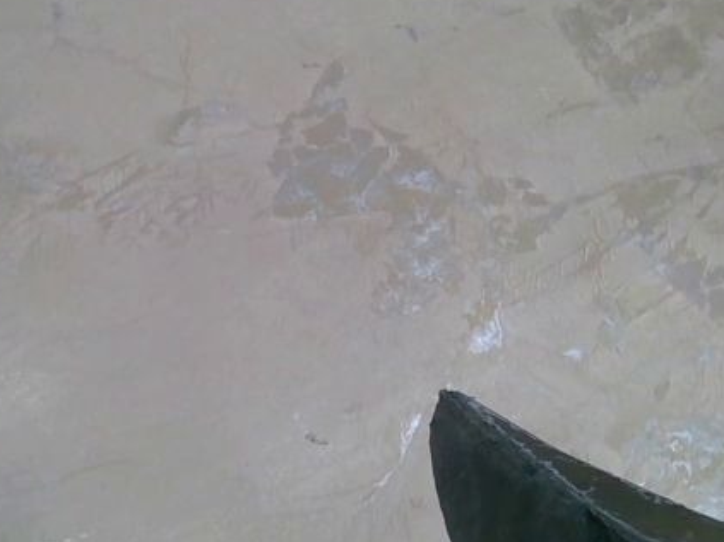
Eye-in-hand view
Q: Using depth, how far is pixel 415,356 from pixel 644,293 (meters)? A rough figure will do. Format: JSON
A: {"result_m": 0.14}
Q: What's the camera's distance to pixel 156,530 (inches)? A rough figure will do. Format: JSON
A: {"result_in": 14}
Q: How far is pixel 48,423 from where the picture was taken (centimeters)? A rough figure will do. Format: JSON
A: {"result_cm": 37}
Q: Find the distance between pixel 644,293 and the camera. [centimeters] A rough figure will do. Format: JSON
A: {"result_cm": 44}
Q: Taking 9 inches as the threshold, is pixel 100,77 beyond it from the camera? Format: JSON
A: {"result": true}
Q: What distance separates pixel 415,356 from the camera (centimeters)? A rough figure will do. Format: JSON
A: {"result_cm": 41}
